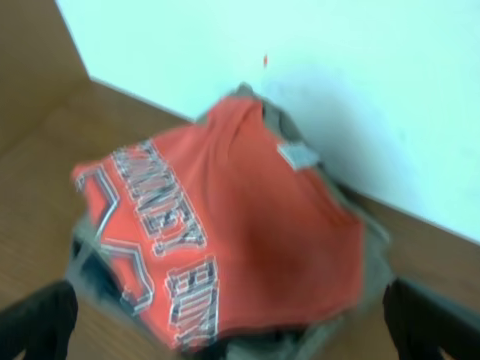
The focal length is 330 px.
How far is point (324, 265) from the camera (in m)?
0.30
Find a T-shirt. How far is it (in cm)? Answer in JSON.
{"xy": [232, 240], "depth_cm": 29.0}
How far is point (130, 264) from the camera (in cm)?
28.4
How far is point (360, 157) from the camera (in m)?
0.43
